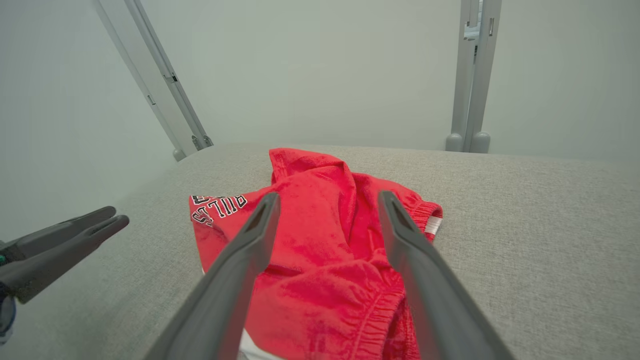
Camera distance of pixel (43, 161)? A rough figure will do.

22 inches

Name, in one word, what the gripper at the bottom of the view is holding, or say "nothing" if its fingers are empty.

Nothing

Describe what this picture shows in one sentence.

A crumpled red garment with white lettering lies on a light grey surface in front of a pale wall, with dark gripper fingers in the foreground and part of another gripper at the left.

Please tell me the depth of pixel (541, 96) as seen from the camera. A rough figure will do.

18 inches

Estimate the camera's range to the rumpled garment at (320, 260). A rough figure will do.

8 inches

Camera-to-pixel (189, 183) range? A rough figure will do.

18 inches

